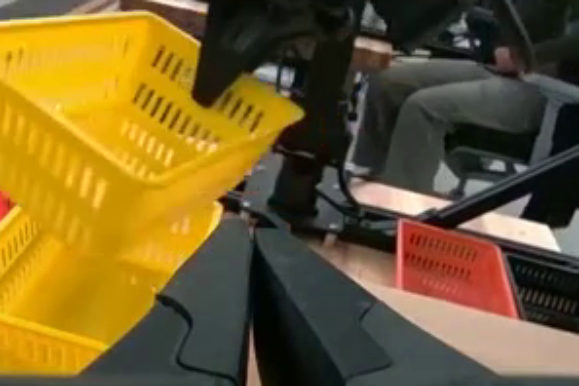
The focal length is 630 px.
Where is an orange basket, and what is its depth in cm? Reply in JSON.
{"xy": [451, 264], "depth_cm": 72.5}
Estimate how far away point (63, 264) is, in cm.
40.6
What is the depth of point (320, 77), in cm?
68.9
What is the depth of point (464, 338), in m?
0.419
